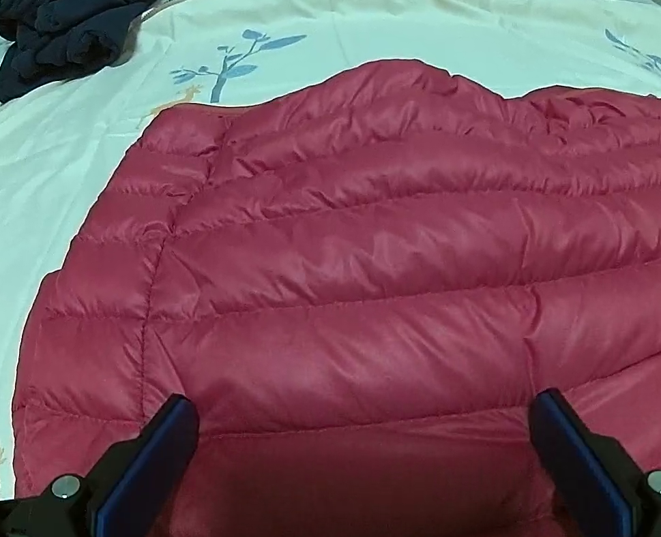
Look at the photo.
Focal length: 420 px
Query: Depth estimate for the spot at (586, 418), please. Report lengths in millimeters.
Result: 96 mm.
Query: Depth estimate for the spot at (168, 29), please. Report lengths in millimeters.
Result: 533 mm.
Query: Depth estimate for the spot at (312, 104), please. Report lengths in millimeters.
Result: 182 mm.
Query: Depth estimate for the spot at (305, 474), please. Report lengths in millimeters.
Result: 96 mm.
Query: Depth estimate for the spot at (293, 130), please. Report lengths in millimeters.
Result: 171 mm.
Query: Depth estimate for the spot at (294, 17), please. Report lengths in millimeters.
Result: 535 mm.
